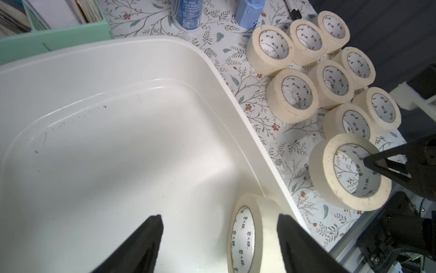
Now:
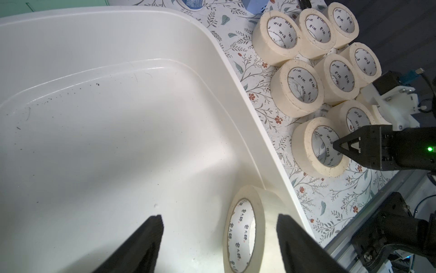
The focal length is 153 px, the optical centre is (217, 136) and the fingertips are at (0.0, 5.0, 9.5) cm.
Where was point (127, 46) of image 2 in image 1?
[129, 71]
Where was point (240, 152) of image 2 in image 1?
[239, 161]
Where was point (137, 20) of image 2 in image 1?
[137, 49]
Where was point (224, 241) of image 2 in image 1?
[228, 249]
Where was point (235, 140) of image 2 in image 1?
[234, 150]
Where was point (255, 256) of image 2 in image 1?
[255, 261]
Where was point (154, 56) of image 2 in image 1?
[155, 77]
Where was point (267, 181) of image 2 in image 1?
[266, 189]
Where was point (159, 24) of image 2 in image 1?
[157, 50]
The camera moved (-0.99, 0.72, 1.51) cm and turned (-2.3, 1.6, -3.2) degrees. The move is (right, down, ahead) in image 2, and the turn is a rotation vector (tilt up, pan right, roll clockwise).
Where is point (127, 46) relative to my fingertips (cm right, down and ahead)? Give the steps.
Match in image 1: (129, 71)
Lens distortion: small, but non-square pixels can throw off triangulation
Depth by eye ≈ 22.8 cm
Right of the camera ≈ -13.5 cm
Down from the camera ≈ -12.5 cm
From the fingertips = (right, down, depth) - fingertips = (-13.5, -12.5, 22.8) - (0.0, 5.0, 9.5) = (-13.5, -17.5, 13.3) cm
If I closed now, would that point be between the fingertips? no
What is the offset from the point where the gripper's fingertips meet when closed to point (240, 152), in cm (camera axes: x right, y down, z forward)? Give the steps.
Match in image 1: (239, 161)
Lens distortion: small
With the camera's turn undone = (239, 161) rotated by (2.3, -1.6, 3.2) degrees = (233, 156)
Disparity in x = 233 - 240 = -7 px, too small to triangulate
Depth by eye ≈ 26.3 cm
Right of the camera ≈ 3.9 cm
Down from the camera ≈ 2.6 cm
From the fingertips = (right, down, depth) - fingertips = (3.9, 2.6, 26.3) - (0.0, 5.0, 9.5) = (3.9, -2.4, 16.8) cm
If I closed now, would that point be between the fingertips? no
